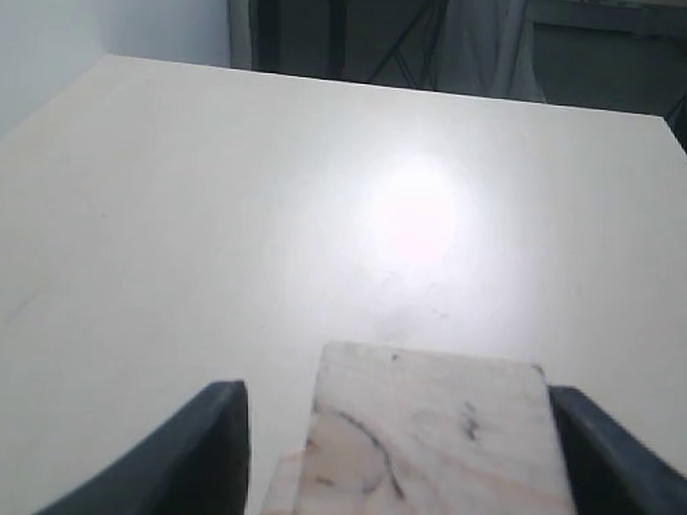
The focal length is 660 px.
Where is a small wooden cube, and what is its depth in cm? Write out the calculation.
Pixel: (436, 502)
Edge pixels: (301, 477), (565, 477)
Size in the image = 565 - 301 = 264 px
Actual size ~ 3.8 cm
Distance from the camera = focal length * actual size / size in the image = 660 * 3.8 / 264 = 9.5 cm
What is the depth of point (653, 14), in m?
1.533
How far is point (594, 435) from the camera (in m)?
0.097
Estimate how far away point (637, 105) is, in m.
2.335
